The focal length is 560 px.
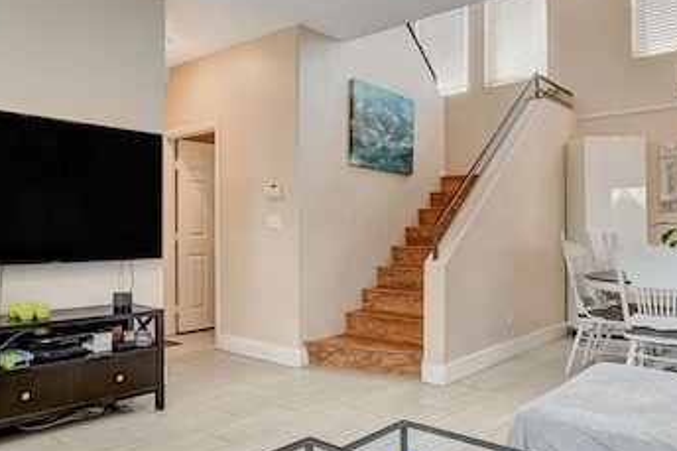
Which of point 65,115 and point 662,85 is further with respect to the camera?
point 662,85

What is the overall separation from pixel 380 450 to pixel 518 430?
51 cm

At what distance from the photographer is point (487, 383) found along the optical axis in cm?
431

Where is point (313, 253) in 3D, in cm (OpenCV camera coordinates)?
(-23, 24, 487)

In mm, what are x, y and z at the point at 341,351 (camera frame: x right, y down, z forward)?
(11, 1053, 4684)

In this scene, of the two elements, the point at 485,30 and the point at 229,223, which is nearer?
the point at 229,223

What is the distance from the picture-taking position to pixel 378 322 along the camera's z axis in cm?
503

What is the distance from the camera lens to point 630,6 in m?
6.70

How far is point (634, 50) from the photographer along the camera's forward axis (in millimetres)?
6668

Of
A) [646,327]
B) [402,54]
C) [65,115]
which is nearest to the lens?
[65,115]

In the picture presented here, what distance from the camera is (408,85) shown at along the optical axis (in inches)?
245

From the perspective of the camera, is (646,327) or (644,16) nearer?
(646,327)

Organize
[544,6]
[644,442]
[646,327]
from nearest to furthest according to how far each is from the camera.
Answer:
[644,442]
[646,327]
[544,6]

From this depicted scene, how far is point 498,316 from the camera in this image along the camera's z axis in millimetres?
5062

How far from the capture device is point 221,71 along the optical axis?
5.31 metres

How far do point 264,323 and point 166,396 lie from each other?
1335mm

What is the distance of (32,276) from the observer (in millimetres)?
3267

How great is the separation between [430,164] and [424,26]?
2525mm

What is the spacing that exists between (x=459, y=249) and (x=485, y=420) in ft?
4.63

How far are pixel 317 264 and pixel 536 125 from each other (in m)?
2.74

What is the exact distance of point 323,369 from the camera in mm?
4638

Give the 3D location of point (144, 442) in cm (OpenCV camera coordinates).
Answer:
(-106, 118, 296)

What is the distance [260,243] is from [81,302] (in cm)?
178
